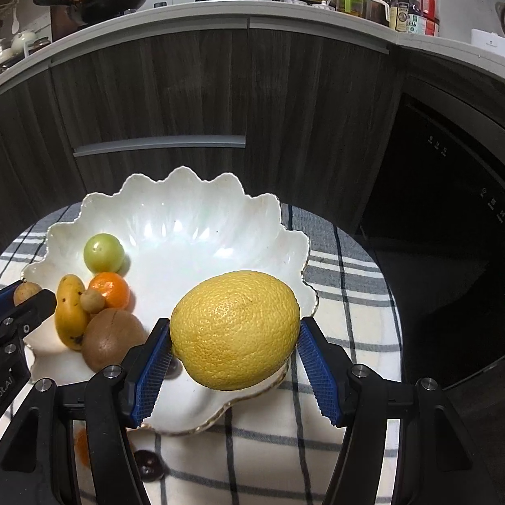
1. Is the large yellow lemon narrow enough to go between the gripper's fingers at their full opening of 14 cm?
Yes.
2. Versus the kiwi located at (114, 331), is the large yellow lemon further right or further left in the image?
right
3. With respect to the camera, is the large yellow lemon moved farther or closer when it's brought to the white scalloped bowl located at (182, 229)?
farther
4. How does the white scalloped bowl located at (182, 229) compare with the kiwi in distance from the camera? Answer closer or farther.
farther
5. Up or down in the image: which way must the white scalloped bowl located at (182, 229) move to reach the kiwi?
down
